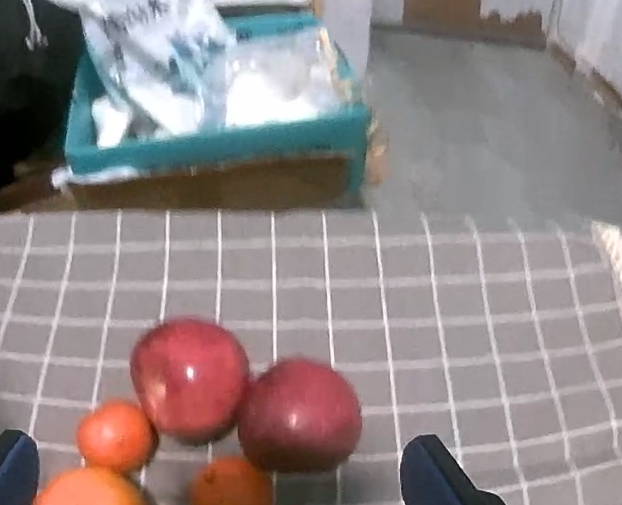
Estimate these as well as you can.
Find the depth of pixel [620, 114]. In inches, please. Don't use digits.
Fifty-four inches
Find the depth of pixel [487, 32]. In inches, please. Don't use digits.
Sixty-three inches
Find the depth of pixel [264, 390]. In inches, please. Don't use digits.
Ten inches
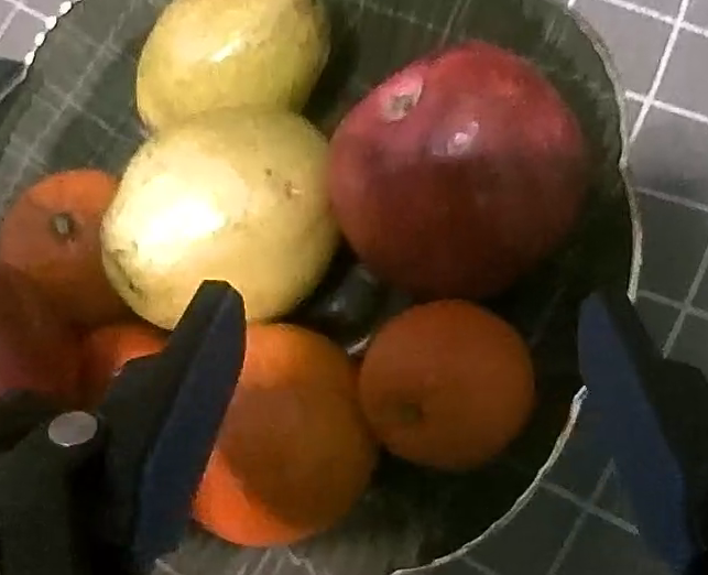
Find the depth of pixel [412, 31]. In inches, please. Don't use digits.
Nine inches
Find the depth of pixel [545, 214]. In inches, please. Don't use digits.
Six inches
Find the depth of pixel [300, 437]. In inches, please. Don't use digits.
Seven inches
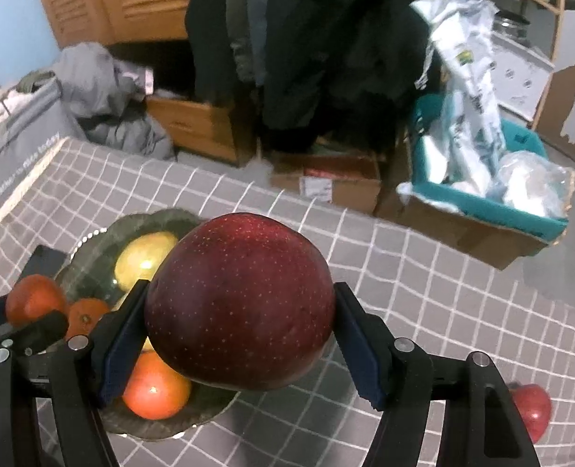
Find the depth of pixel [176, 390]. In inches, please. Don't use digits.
Eight inches
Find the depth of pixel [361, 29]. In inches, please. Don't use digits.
Seventeen inches
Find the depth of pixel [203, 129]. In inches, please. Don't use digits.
Thirty-one inches
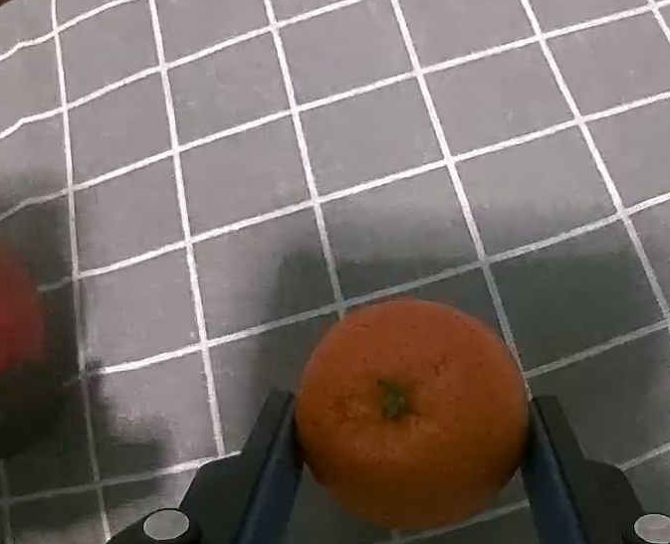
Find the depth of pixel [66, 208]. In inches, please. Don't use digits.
Eight inches
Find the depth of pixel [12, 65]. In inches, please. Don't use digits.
Eight inches
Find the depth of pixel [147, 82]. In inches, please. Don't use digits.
Eight inches
